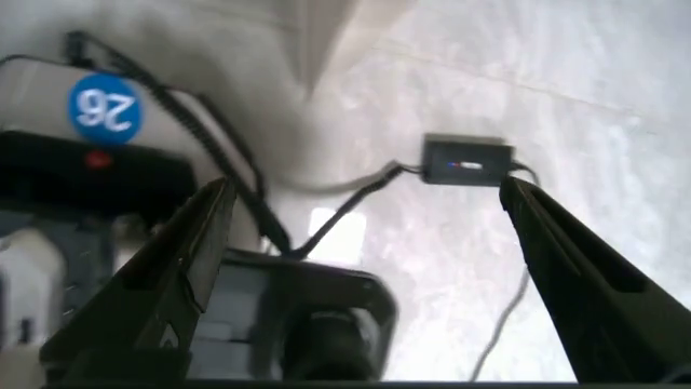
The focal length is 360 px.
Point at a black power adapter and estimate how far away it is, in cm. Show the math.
Location: (461, 162)
Edge pixels: (422, 160), (511, 165)
Apparent size = sqrt((511 - 422)^2 + (165 - 160)^2) = 89 px
True size ≈ 21.5 cm
Distance = focal length * true size / apparent size = 360 * 21.5 / 89 = 87.0 cm
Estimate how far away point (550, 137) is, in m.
0.877
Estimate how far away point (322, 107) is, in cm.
78.1
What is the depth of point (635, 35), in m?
0.835
